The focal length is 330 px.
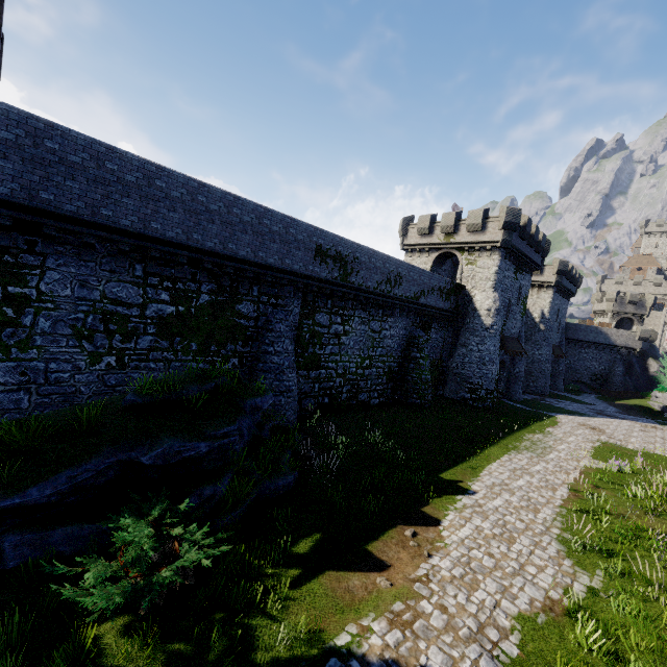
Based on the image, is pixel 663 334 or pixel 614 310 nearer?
pixel 614 310

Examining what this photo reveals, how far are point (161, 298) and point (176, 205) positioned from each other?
3.57 m

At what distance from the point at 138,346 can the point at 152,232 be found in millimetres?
4300

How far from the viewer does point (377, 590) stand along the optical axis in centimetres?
749

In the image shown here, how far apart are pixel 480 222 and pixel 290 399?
23452mm

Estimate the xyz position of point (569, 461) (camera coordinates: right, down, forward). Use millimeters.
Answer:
(12398, 6705, 17516)

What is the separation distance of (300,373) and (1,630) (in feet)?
46.9

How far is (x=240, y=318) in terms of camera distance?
15.6 m

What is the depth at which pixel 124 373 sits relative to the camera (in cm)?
1258

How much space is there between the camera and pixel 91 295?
37.7 ft

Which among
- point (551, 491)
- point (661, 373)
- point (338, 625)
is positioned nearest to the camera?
point (338, 625)

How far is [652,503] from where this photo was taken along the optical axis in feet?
40.0

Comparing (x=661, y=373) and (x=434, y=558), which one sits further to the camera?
(x=661, y=373)

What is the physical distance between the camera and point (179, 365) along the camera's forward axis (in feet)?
45.9

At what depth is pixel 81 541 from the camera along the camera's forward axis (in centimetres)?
670

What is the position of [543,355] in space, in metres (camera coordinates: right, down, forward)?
(26.92, 2.87, 42.75)

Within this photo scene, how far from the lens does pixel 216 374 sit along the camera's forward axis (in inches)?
466

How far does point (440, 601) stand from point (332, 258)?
598 inches

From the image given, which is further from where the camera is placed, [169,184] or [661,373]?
[661,373]

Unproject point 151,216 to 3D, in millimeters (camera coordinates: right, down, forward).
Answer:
(-6527, -4208, 11969)

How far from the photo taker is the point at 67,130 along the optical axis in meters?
10.1

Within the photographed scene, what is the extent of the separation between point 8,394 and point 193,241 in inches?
303

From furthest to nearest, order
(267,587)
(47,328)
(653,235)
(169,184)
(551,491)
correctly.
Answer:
1. (653,235)
2. (551,491)
3. (169,184)
4. (47,328)
5. (267,587)
